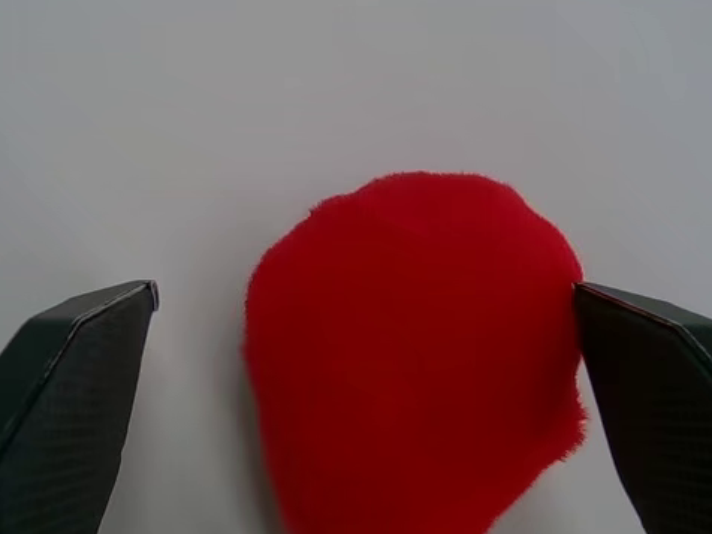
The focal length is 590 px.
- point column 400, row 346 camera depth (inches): 3.6
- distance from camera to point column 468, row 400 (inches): 3.4
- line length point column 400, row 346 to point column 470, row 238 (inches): 0.8
